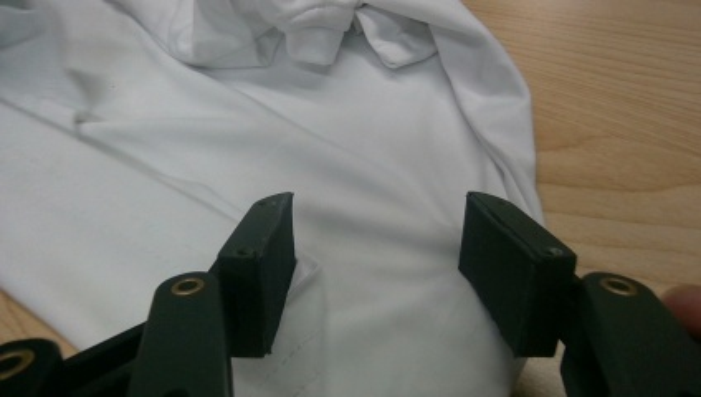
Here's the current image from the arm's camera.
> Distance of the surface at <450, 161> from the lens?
Around 12.9 cm.
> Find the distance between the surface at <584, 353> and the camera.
Around 6.3 cm.
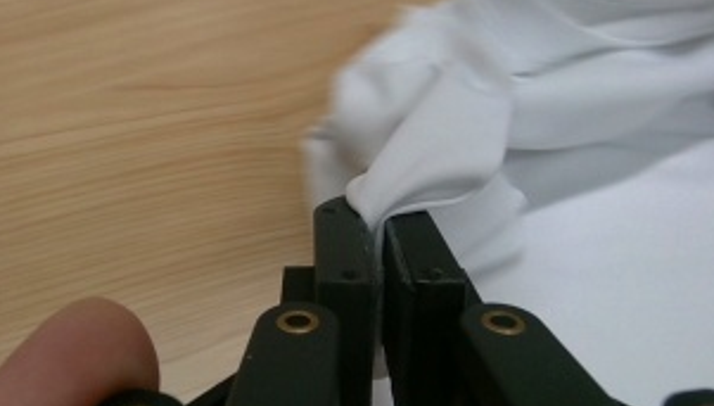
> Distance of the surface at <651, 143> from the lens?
Around 17.7 cm.
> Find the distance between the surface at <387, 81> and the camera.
Around 14.0 cm.
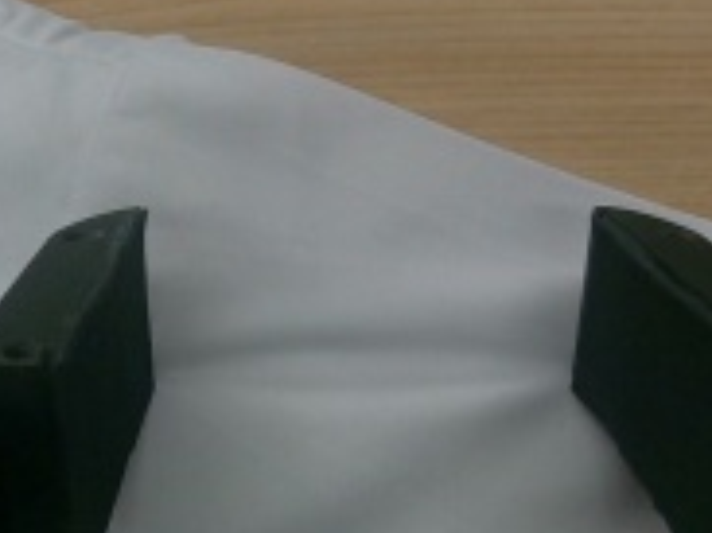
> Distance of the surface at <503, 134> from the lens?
Around 12.9 cm.
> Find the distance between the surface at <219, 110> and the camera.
Around 12.8 cm.
